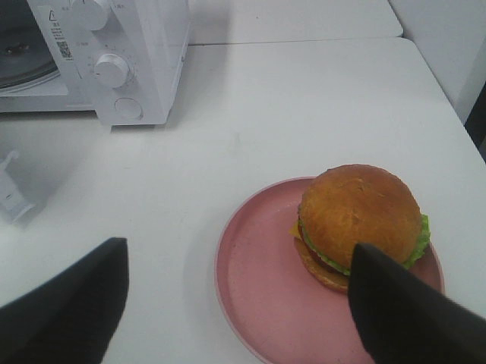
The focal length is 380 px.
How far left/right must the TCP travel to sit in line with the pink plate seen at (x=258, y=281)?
0.7 in to the right
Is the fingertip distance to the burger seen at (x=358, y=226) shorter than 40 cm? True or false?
true
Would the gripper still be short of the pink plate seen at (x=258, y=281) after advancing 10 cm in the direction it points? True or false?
true
